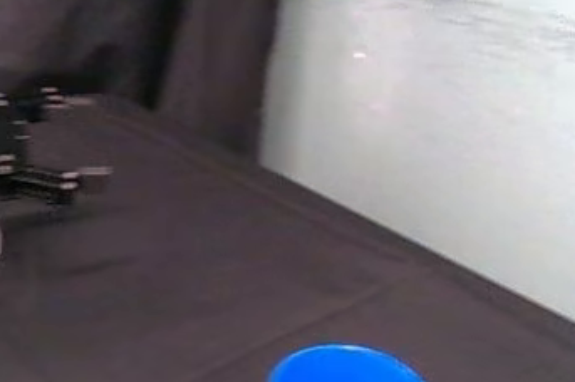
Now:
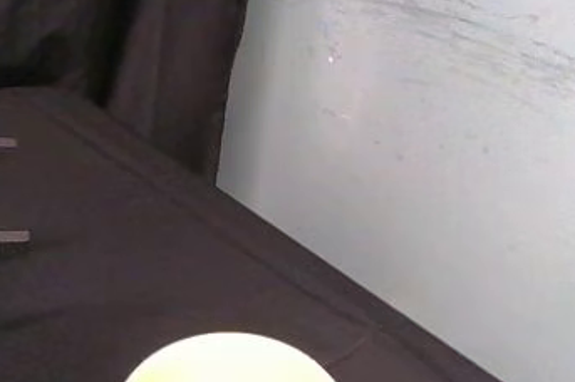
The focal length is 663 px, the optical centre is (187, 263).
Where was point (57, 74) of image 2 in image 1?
[108, 82]
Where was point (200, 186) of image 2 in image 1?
[245, 164]
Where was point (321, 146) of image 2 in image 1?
[355, 137]
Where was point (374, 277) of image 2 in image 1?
hidden
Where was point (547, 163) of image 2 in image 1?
[571, 126]
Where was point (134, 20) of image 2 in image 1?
[176, 31]
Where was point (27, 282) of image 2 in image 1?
[98, 238]
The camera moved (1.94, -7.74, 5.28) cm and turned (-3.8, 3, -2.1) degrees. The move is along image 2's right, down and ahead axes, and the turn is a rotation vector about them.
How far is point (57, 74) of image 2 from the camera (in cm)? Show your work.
In image 1: (108, 82)
Lens distortion: small
Corrected for the turn = (108, 82) rotated by (3.8, -3, 2.1) degrees = (78, 29)
Shift in y = 29 - 74 = -45 px
Pixels from centre = 29 - 263 = -234 px
Depth = (focal length * move down - pixels from centre * move ahead) / shift = (663 * (-7.74) - (-234) * 5.28) / (-45) = (-5131.62 - (-1235.52)) / (-45) = -3896.1 / (-45) = 86.6 cm
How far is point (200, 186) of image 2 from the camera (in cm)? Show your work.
In image 1: (245, 164)
Lens distortion: small
Corrected for the turn = (245, 164) rotated by (3.8, -3, 2.1) degrees = (215, 121)
Shift in y = 121 - 186 = -65 px
Pixels from centre = 121 - 263 = -142 px
Depth = (focal length * move down - pixels from centre * move ahead) / shift = (663 * (-7.74) - (-142) * 5.28) / (-65) = (-5131.62 - (-749.76)) / (-65) = -4381.86 / (-65) = 67.4 cm
